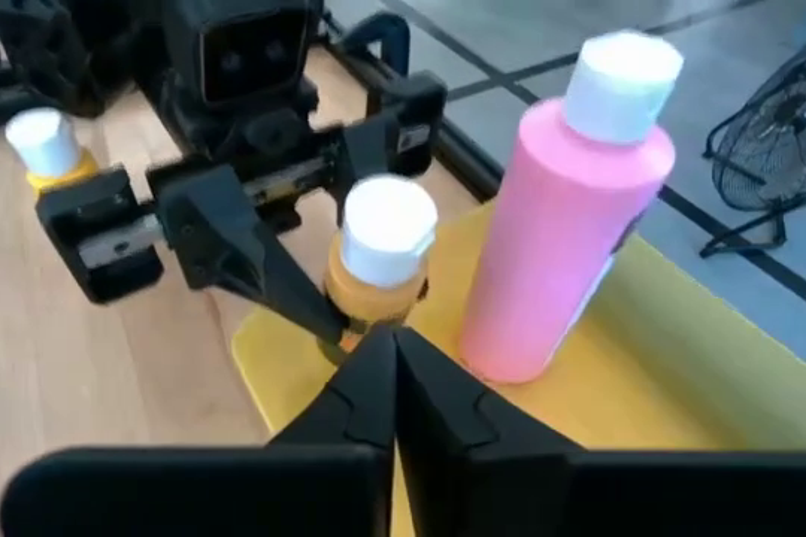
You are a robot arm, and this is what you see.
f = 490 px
Input: Is the tall pink bottle more than 60mm wide, edge to edge?
Options: No | Yes
Output: No
Input: quick check: the translucent yellow tray or the tall pink bottle closer to cam?
Options: the tall pink bottle | the translucent yellow tray
Output: the tall pink bottle
Input: Judging from the image, how far is the tall pink bottle at x=569, y=224 from the translucent yellow tray at x=711, y=372?
Options: 72mm | 127mm | 225mm | 40mm
Output: 127mm
